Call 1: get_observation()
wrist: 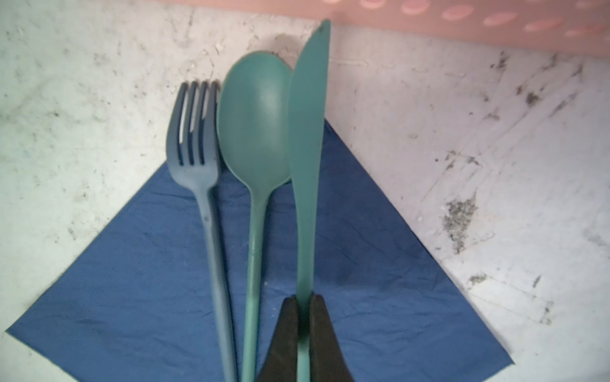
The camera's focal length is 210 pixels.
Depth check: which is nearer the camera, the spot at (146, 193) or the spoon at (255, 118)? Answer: spoon at (255, 118)
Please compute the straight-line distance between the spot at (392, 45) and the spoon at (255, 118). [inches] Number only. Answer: 2.7
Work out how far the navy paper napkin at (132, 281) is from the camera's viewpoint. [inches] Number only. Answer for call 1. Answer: 4.7
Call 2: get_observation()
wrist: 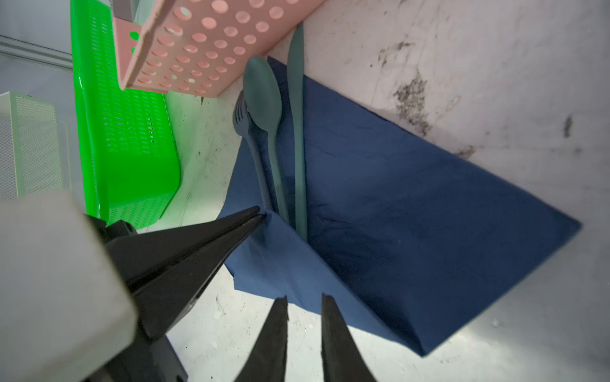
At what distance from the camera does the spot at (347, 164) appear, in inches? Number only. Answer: 5.3
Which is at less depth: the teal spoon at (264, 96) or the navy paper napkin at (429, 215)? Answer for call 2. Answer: navy paper napkin
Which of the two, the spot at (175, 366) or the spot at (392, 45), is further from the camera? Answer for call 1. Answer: spot at (175, 366)
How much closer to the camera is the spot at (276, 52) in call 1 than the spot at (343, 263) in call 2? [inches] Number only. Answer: 1.5
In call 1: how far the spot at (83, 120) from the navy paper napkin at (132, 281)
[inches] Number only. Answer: 3.3
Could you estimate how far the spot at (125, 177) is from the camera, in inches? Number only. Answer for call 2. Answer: 10.2
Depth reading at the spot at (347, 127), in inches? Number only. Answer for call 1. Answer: 4.1
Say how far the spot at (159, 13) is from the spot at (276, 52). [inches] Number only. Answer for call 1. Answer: 2.2
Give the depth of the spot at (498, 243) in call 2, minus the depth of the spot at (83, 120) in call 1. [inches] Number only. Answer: -0.8
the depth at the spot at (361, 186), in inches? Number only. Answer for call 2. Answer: 5.0
